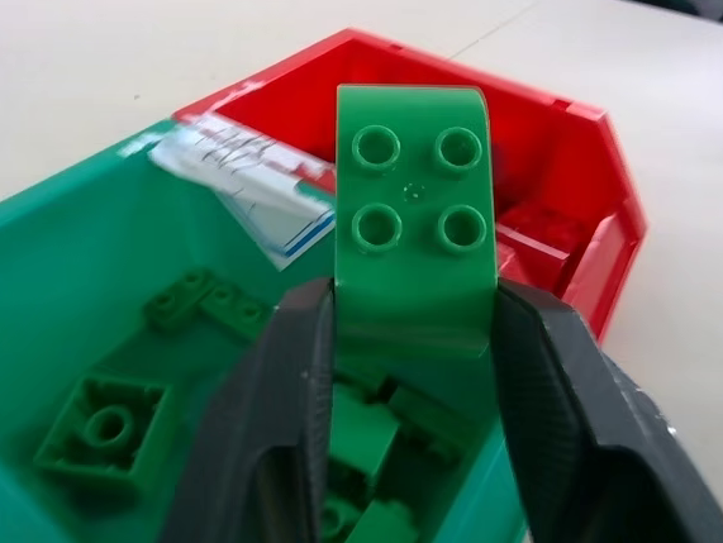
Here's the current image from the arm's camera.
Of the pair the point at <346, 430> and the point at <423, 339>, the one farther out is the point at <346, 430>.
In this image, the depth of the large green block at <414, 230> is roughly 100 millimetres.
The range from the camera to the point at <380, 161> is 104 millimetres.
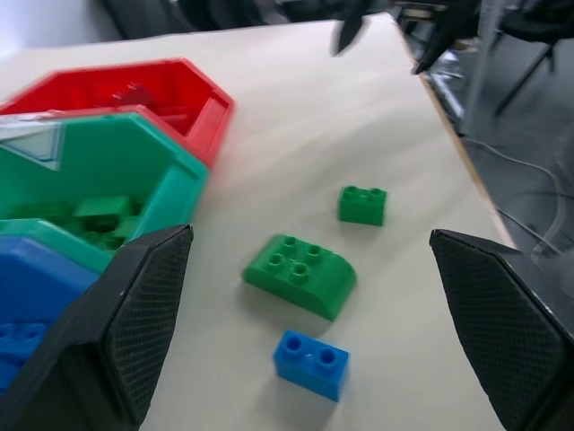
Of the pair the point at <343, 321> and the point at <411, 156>, the one farther out is the point at <411, 156>.
In this image, the depth of the blue brick at <311, 362> is roughly 155 millimetres.
The range from the camera to the point at <334, 356> is 155 millimetres.
